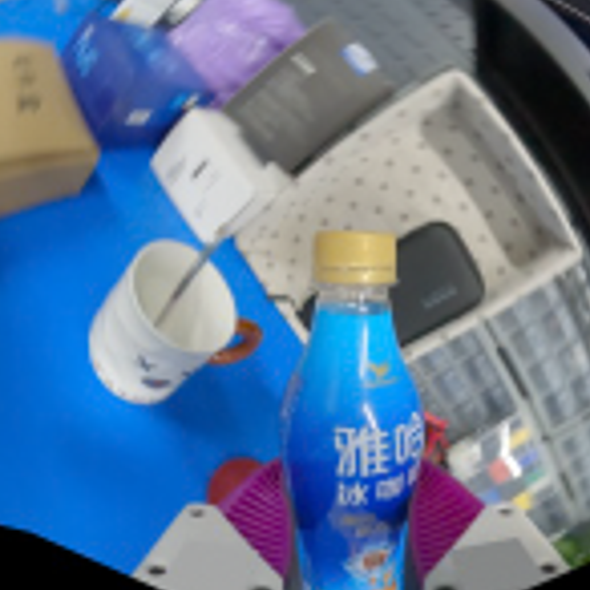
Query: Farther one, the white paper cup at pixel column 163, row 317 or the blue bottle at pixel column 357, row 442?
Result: the white paper cup
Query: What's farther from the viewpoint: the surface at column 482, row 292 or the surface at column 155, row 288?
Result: the surface at column 482, row 292
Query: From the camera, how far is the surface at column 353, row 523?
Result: approx. 9.8 centimeters
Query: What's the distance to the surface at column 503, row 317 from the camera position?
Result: approx. 42.8 centimeters
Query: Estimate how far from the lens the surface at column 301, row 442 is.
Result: approx. 10.2 centimeters
